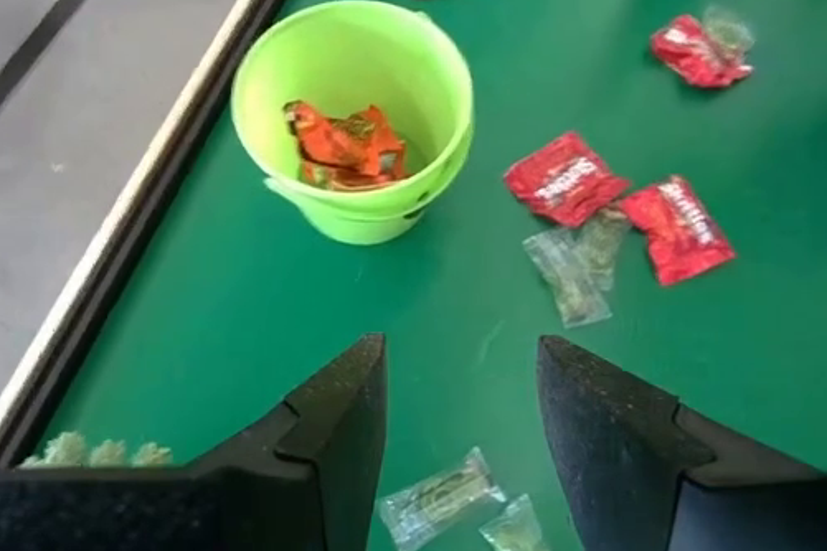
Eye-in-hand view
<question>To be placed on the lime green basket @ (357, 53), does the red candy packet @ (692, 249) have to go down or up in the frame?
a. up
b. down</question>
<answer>a</answer>
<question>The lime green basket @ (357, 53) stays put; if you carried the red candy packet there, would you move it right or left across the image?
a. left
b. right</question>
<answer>a</answer>
